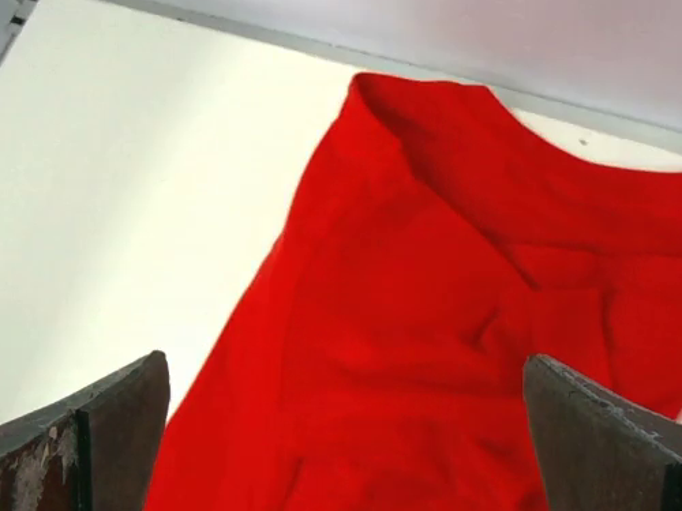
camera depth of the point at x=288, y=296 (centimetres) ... 40
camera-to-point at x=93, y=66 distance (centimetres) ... 55
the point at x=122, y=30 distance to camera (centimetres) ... 55
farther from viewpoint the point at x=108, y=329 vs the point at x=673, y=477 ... point at x=108, y=329
